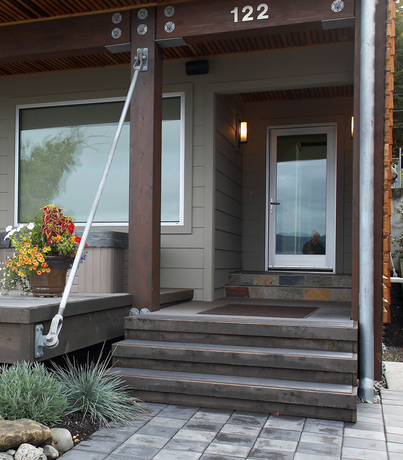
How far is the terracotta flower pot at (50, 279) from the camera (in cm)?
323.2
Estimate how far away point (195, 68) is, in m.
4.812
